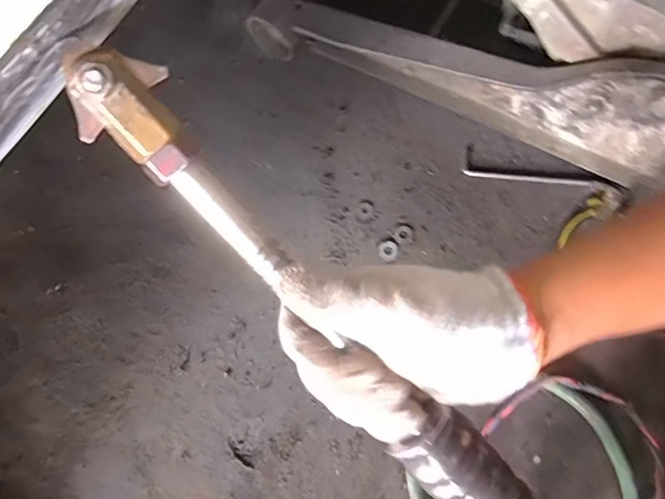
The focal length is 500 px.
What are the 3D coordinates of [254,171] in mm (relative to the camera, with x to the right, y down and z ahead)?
(-105, -107, 698)

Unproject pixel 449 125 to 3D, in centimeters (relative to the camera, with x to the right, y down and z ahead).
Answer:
(16.3, -17.2, 68.4)

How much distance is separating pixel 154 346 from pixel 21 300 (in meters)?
0.195

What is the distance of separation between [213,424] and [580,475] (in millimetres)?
418

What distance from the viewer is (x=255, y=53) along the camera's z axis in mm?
807

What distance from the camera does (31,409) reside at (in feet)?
2.088

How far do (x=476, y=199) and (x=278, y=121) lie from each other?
0.299 meters

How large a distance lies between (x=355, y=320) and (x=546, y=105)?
495mm

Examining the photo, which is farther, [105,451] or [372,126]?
[372,126]

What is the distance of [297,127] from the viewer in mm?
715

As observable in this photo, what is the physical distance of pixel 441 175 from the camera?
0.666 meters

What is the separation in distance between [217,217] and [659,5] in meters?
0.458

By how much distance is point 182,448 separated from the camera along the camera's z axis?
599mm

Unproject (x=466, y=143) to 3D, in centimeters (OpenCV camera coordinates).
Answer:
(18.4, -14.4, 67.3)

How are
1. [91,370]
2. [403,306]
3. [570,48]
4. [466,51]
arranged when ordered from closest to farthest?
[403,306], [570,48], [466,51], [91,370]

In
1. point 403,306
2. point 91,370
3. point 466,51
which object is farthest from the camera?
point 91,370

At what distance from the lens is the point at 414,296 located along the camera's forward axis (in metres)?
0.226

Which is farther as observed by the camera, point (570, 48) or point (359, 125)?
point (359, 125)

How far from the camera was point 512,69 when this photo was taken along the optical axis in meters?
0.559

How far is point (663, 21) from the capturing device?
1.443 ft

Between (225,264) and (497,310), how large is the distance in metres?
0.481

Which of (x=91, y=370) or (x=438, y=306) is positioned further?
(x=91, y=370)

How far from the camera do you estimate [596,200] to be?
23.73 inches
